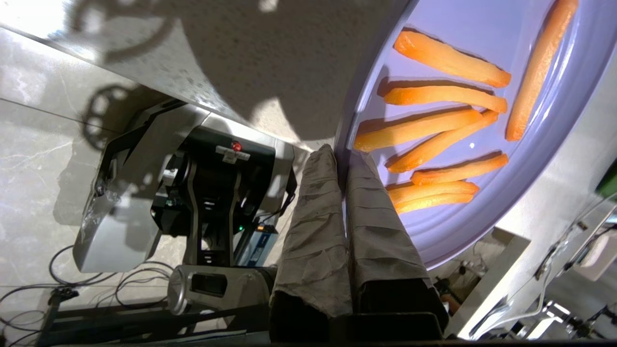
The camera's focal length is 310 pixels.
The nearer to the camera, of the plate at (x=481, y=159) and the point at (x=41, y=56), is the plate at (x=481, y=159).
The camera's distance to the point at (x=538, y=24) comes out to 15.5 centimeters.
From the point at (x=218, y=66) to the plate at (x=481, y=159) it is 17.6 centimeters.
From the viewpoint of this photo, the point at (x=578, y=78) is 18.2 centimeters away.
